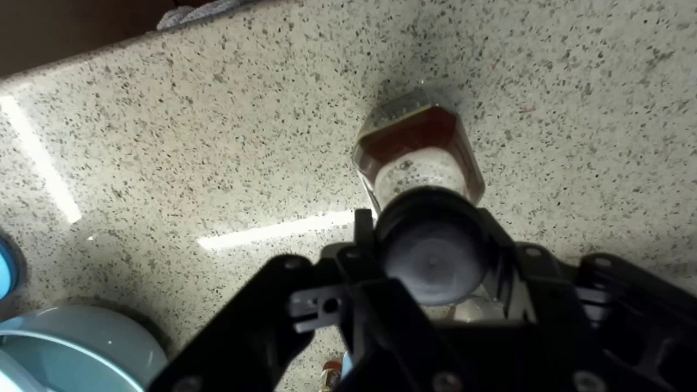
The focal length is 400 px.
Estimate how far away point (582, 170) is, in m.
0.337
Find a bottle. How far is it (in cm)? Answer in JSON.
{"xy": [412, 150], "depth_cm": 19.5}
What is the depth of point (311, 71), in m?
0.323
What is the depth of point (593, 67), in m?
0.304
